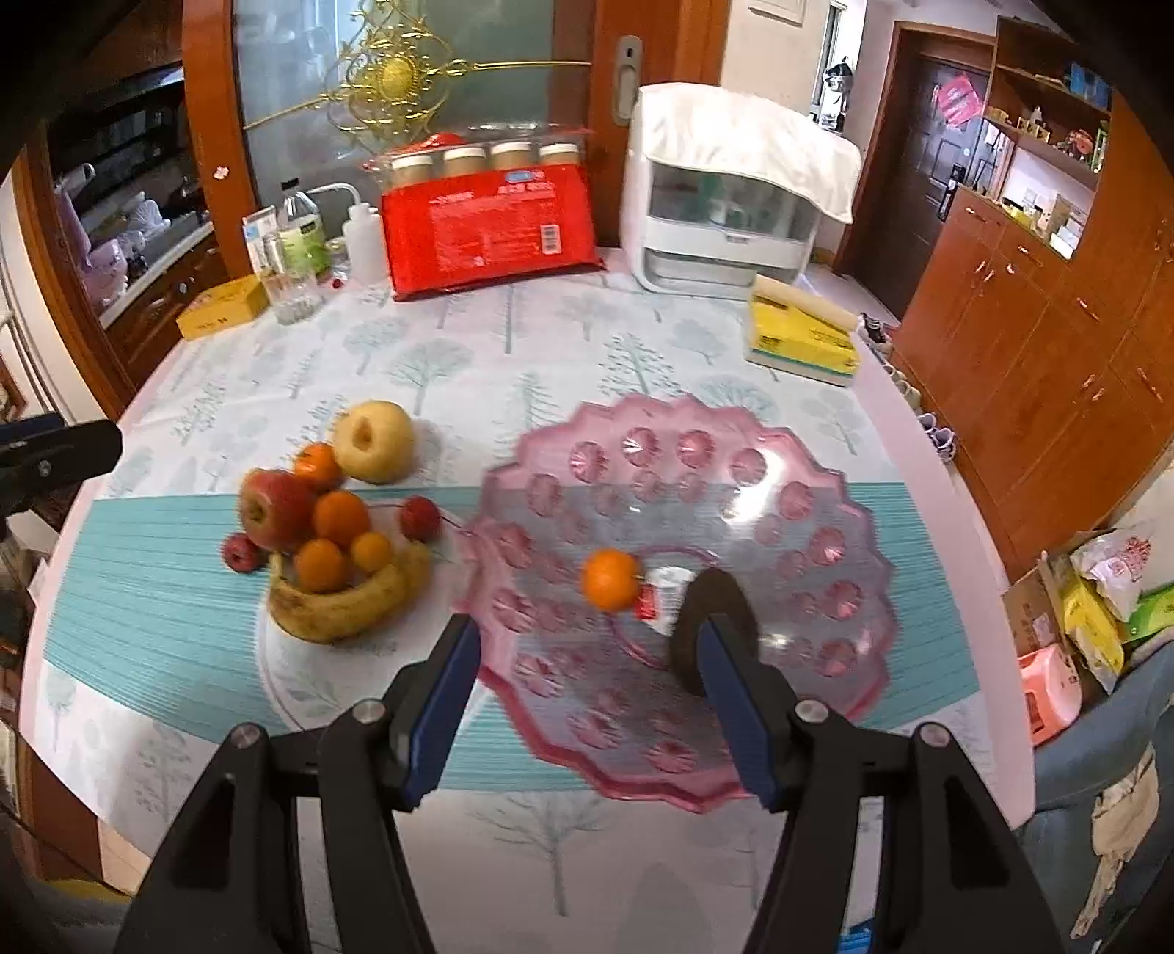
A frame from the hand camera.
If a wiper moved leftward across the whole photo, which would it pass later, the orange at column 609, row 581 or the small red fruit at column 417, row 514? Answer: the small red fruit
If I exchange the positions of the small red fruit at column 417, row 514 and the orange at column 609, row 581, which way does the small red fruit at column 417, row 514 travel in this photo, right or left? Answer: right
